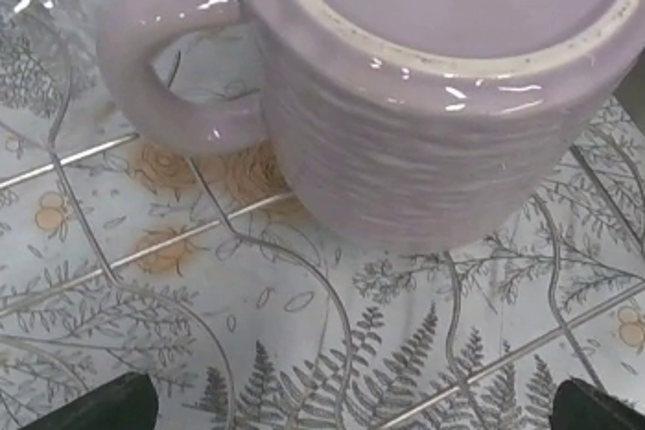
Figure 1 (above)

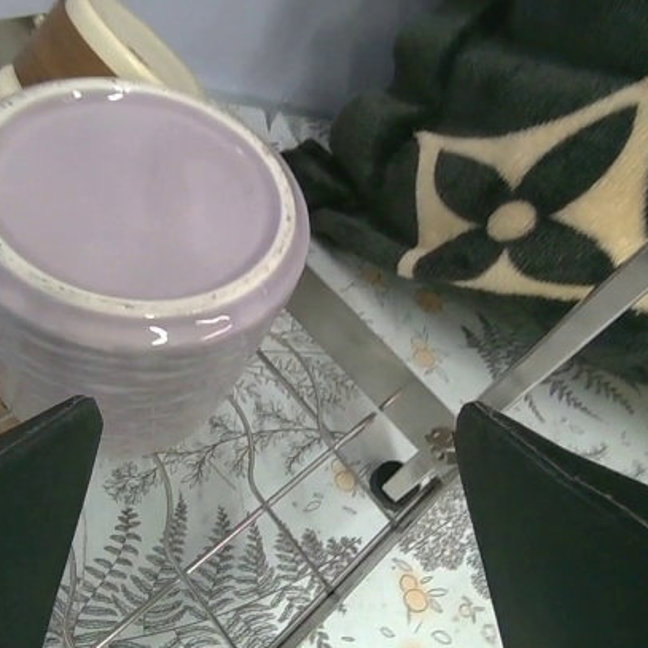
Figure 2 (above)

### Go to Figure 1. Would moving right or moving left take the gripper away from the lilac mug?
left

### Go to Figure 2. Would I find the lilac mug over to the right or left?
left

